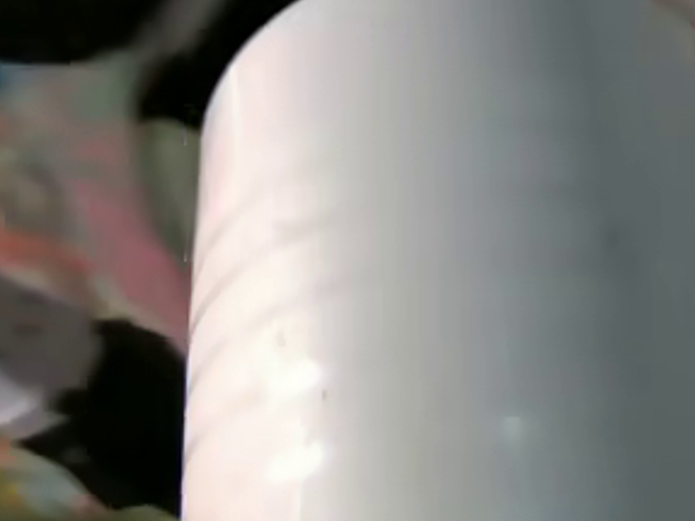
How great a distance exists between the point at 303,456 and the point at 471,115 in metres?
0.037

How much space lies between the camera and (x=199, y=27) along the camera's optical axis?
152 mm

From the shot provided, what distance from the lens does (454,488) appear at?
0.066 metres

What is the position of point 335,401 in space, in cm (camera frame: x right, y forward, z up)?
(-0.1, 7.3, -1.3)

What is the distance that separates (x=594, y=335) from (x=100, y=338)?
0.428m

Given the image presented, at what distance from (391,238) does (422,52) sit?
2.2 cm

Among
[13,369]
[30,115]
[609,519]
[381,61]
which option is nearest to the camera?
[609,519]

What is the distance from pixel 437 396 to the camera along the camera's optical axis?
0.069 meters

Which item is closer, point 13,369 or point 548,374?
point 548,374

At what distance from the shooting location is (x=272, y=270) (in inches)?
3.27

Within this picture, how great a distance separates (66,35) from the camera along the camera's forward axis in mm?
237

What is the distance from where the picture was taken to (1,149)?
1008mm

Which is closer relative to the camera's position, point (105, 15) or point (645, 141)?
point (645, 141)

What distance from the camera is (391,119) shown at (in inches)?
3.22

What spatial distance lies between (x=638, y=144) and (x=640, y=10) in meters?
0.020

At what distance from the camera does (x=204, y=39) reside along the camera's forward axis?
154 mm

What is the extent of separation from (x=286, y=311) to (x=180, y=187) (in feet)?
3.289

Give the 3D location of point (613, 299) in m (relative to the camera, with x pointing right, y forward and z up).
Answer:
(0.025, 0.072, -0.004)

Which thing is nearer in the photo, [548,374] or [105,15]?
[548,374]

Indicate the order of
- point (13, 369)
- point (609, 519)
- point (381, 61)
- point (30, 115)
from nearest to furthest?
1. point (609, 519)
2. point (381, 61)
3. point (13, 369)
4. point (30, 115)

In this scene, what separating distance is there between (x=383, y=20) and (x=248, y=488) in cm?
5.1

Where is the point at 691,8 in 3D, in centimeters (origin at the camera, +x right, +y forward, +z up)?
(24.6, 53.8, 18.1)

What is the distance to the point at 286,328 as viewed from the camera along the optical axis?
7.9 cm
